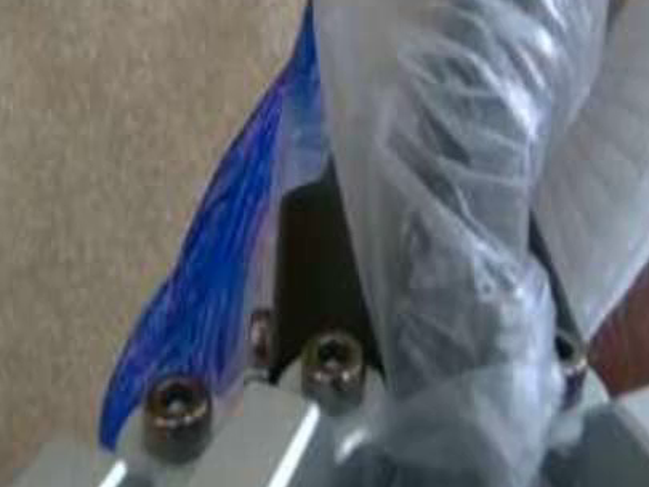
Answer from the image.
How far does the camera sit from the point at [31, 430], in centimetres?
39.4cm, roughly.
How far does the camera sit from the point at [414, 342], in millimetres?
That's 104mm.
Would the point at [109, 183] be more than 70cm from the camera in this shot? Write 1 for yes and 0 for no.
0
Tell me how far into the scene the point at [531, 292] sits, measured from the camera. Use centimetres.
10.6cm or so.
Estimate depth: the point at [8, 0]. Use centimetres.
I'd estimate 47.4cm.
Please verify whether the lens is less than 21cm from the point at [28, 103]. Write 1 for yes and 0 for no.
0
